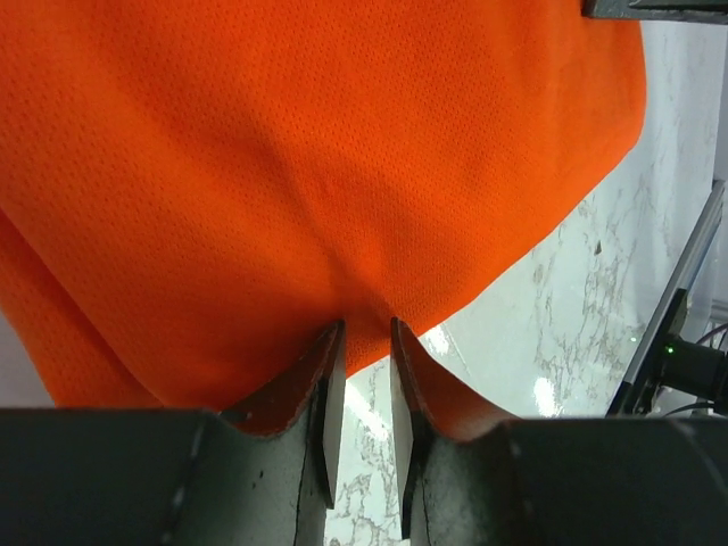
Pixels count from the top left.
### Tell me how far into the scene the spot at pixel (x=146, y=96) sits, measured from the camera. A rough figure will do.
9cm.

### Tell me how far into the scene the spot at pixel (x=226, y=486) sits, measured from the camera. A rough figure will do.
4cm.

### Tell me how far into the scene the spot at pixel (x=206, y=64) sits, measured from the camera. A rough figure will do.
9cm.

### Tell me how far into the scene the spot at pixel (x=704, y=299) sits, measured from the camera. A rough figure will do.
75cm.

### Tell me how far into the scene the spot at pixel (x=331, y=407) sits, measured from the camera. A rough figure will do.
12cm.

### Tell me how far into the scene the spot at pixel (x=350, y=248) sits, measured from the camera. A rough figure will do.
13cm.

